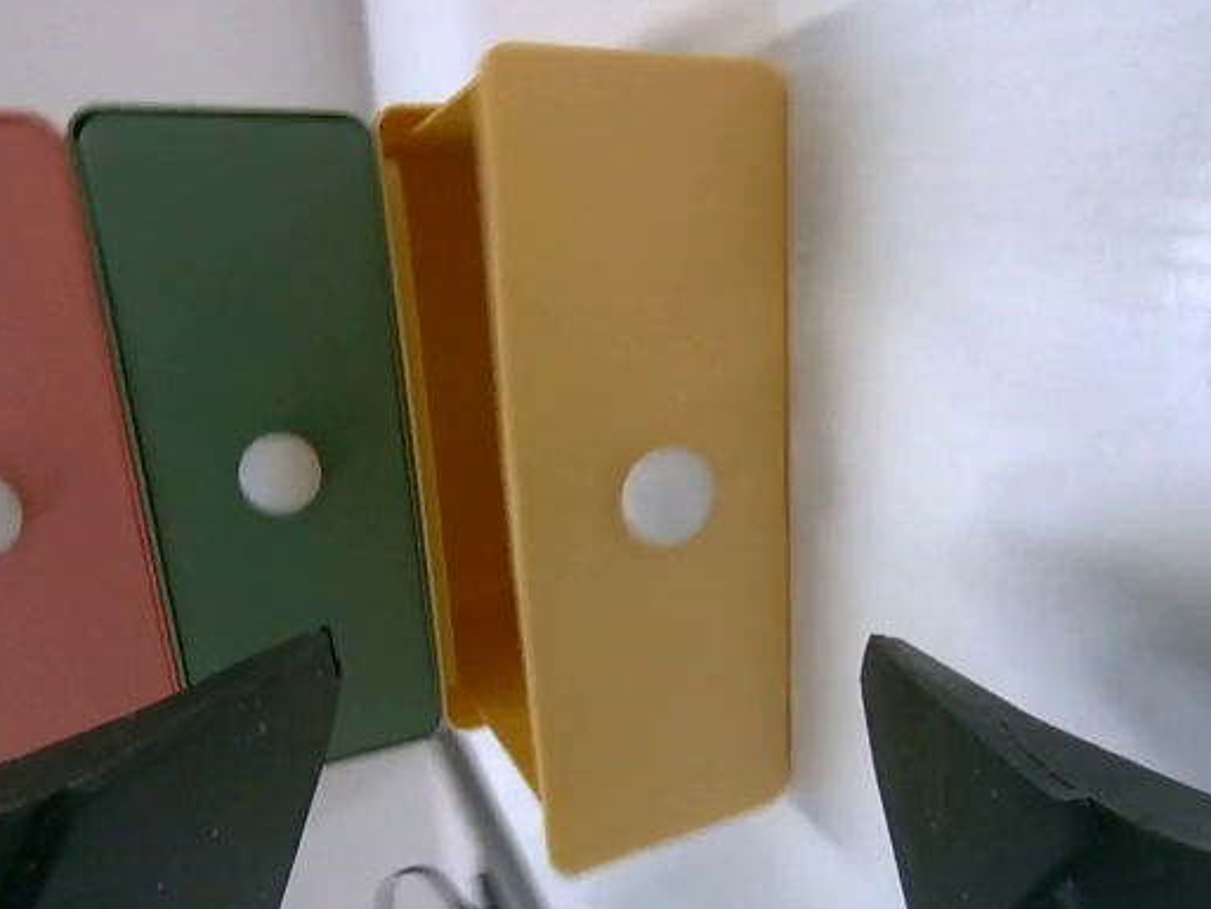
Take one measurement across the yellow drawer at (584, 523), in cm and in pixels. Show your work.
Physical size ≈ 18.2 cm
Edges: (582, 50), (587, 867)
Apparent size = √((587 - 582)² + (867 - 50)²) = 817 px
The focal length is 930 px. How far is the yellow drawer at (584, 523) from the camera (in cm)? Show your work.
Distance = focal length · physical size / apparent size = 930 · 18.2 / 817 = 20.7 cm
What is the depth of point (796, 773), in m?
0.248
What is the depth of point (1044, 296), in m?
0.150
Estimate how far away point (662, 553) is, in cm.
21.6
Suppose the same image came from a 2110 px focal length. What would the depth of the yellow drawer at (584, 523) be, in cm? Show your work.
Distance = focal length · physical size / apparent size = 2110 · 18.2 / 817 = 47.0 cm
